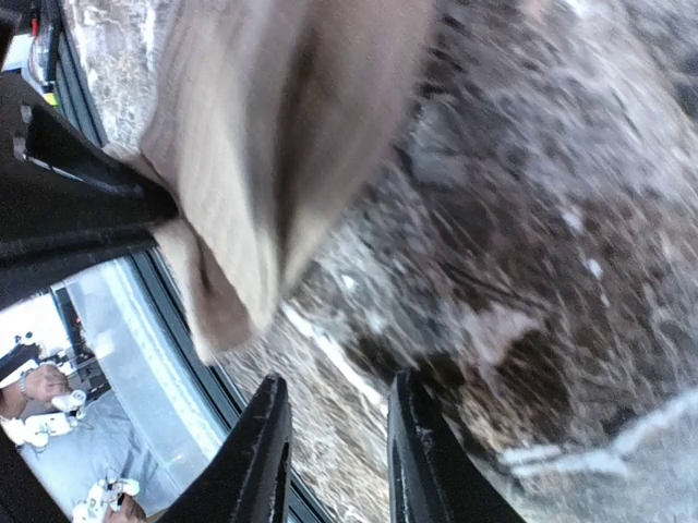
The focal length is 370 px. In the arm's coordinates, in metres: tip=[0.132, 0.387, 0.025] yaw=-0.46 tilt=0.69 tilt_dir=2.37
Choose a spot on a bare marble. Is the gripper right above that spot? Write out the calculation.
Bare marble: pixel (515, 260)
Spot straight below the gripper: (382, 360)
Error right in the image ≈ 0.027 m
Error up in the image ≈ 0.035 m
Image right, in the arm's axes = (cos(yaw), sin(yaw)) = (cos(-0.46), sin(-0.46)) = (0.896, -0.444)
Image up, in the arm's axes = (-sin(yaw), cos(yaw)) = (0.444, 0.896)
Move = error right × image right + error up × image up = 0.027 × (0.896, -0.444) + 0.035 × (0.444, 0.896) = (0.040, 0.019) m
Goal = tip + move = (0.132, 0.387) + (0.040, 0.019) = (0.172, 0.406) m
Distance to move = √(0.040² + 0.019²) = 0.044 m
Lined up (within 0.02 m)? 0.044 ≥ 0.02, so no
